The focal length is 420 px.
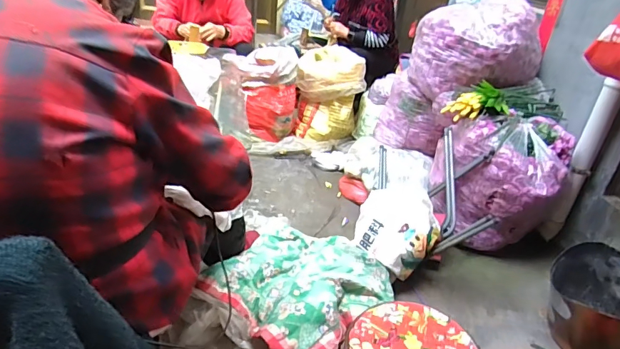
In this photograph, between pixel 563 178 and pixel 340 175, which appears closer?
pixel 563 178

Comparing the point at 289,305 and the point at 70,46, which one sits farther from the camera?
the point at 289,305

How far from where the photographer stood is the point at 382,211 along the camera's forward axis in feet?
4.60

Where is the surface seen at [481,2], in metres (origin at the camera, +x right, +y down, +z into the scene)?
(0.669, -0.670, 1.601)

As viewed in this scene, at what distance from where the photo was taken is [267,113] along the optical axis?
2.12 metres

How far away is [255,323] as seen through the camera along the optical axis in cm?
97.7

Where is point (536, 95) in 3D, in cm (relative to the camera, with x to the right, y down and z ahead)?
(92.3, -32.2, 164.6)

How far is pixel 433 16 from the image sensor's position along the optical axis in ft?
5.32

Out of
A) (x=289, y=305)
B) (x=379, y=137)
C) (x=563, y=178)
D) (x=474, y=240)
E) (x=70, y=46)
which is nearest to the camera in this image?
(x=70, y=46)

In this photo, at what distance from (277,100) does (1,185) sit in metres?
1.68

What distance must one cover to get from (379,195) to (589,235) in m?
0.83

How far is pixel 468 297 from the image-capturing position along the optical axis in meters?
1.45

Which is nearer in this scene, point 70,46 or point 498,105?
point 70,46

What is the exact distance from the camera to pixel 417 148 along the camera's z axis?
1.86m

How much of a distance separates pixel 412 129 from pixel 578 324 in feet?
3.25

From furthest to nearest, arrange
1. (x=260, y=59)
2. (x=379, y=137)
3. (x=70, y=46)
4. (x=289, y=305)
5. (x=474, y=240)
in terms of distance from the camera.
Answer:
(x=260, y=59) > (x=379, y=137) > (x=474, y=240) > (x=289, y=305) > (x=70, y=46)

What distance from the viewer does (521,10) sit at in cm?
152.5

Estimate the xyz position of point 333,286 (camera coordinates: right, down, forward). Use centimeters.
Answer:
(5.7, 26.5, 98.1)

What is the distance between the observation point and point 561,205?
148.3 centimetres

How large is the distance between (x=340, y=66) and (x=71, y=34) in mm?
1804

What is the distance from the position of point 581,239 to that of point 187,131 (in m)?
1.57

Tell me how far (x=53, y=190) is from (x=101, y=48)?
0.596 feet

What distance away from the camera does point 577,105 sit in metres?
1.52
